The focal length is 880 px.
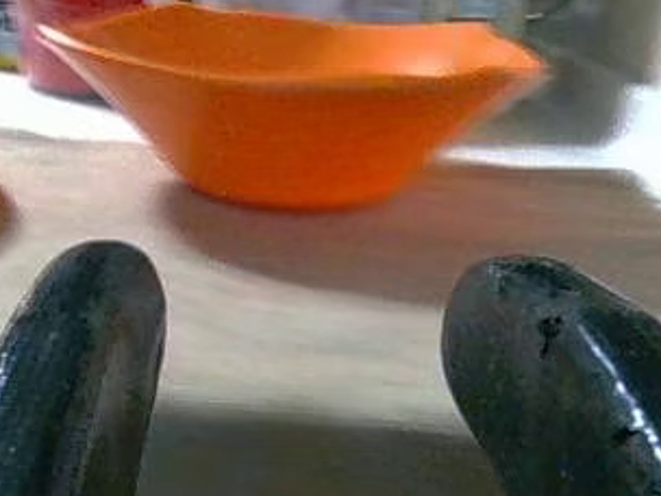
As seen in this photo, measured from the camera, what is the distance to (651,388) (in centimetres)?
7.0

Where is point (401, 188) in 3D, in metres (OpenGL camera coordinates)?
(0.026, 0.023, -0.337)

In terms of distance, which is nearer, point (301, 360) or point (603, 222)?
point (301, 360)

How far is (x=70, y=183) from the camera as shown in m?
0.334

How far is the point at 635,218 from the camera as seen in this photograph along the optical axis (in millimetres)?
340

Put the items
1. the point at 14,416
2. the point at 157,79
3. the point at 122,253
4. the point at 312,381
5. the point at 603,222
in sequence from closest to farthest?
the point at 14,416 < the point at 122,253 < the point at 312,381 < the point at 157,79 < the point at 603,222

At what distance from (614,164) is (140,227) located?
0.754ft

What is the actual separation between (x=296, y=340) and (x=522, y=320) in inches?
5.39

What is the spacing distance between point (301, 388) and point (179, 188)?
163 millimetres

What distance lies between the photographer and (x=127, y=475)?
0.256 feet

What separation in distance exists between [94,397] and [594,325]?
0.137 feet

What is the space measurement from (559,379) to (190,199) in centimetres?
26.0

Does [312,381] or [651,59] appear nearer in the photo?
[312,381]

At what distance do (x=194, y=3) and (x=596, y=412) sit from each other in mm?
422

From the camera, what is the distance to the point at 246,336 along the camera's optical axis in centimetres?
21.8

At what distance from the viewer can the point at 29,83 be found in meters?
0.524

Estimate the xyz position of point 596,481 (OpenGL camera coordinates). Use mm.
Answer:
(20, -18, -71)

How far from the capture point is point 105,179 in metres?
0.341

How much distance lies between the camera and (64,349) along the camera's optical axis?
0.228 feet

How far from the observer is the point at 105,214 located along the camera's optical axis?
30.0 centimetres

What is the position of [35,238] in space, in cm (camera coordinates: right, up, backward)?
(-9.4, 0.3, -27.3)

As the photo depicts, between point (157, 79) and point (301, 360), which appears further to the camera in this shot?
point (157, 79)

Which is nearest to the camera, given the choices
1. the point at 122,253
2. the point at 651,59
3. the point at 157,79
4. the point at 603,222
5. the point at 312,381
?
the point at 122,253
